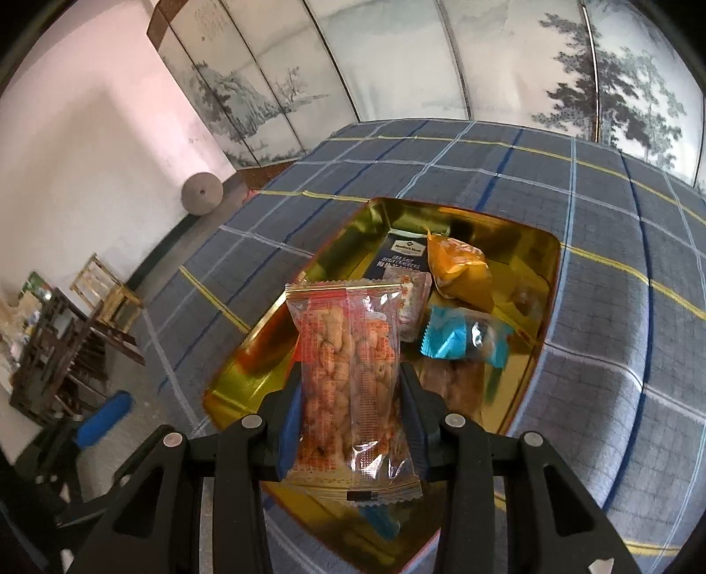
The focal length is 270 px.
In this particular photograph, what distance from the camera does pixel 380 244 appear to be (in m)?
0.272

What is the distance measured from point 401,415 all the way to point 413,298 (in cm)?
9.3

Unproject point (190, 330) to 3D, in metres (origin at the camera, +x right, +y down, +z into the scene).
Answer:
(-0.211, 0.041, 0.311)

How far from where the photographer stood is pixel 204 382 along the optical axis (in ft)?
0.814

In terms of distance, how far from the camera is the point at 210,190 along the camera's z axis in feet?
8.094

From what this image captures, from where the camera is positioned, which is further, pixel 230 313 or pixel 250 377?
pixel 230 313

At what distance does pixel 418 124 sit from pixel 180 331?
1.929 feet

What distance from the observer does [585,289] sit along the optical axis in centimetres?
16.7

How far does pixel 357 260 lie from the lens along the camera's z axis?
26.4 cm

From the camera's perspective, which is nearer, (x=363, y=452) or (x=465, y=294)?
(x=363, y=452)

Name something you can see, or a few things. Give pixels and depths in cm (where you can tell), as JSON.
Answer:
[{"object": "cracker pack", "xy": [403, 258], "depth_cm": 23.1}, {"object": "plaid-covered worktop", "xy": [618, 273]}, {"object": "clear peanut packet", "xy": [347, 375]}]

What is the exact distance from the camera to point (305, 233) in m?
0.345

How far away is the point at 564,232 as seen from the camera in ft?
0.678

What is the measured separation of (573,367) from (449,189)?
9.86 inches

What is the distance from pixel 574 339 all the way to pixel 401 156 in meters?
0.375

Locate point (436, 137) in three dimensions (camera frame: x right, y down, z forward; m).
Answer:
(0.155, -0.294, 0.415)

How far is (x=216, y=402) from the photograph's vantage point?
0.179 metres

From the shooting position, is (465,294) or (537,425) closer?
(537,425)
